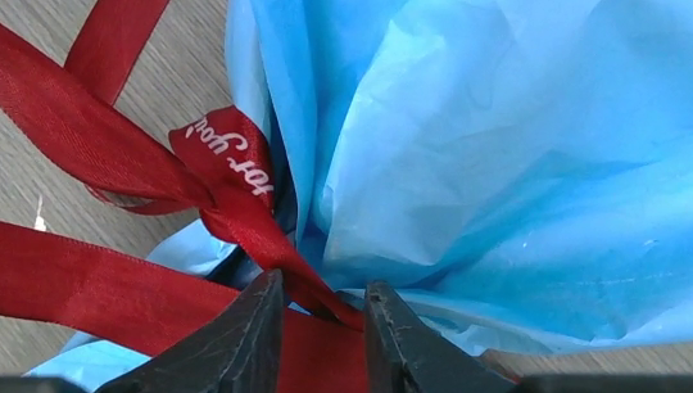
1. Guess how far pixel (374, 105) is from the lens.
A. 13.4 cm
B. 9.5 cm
A.
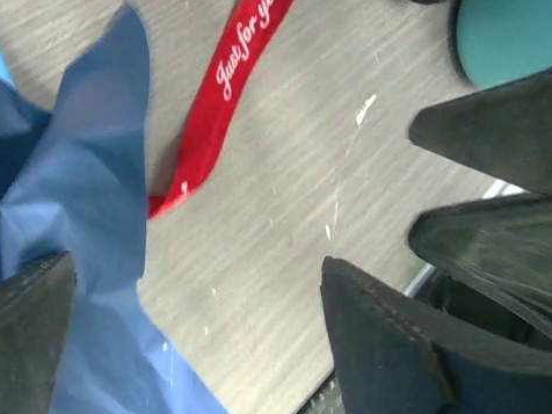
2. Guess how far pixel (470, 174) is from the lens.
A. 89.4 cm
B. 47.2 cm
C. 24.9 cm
B.
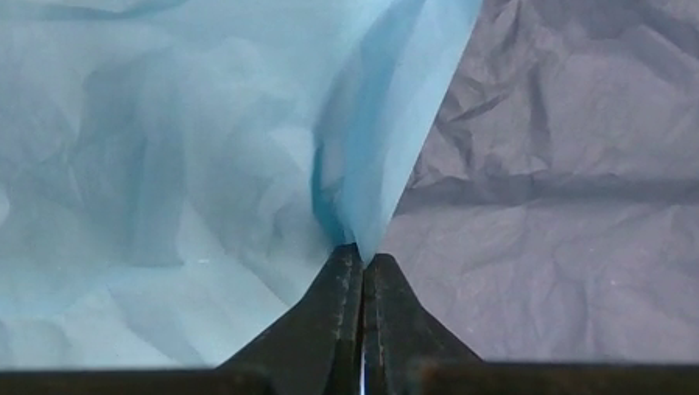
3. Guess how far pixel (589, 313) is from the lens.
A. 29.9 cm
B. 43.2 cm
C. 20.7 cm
C.
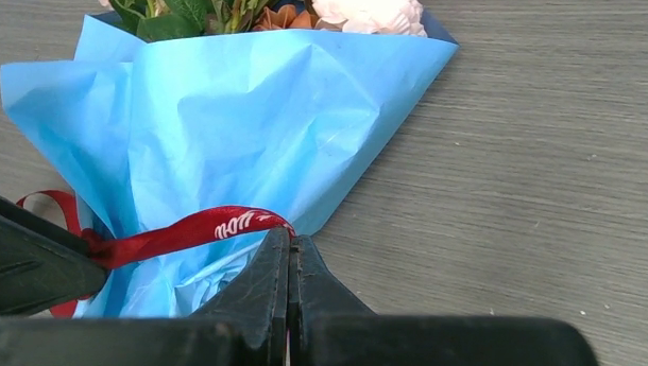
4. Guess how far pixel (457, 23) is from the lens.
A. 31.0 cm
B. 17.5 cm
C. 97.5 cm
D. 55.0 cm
A.
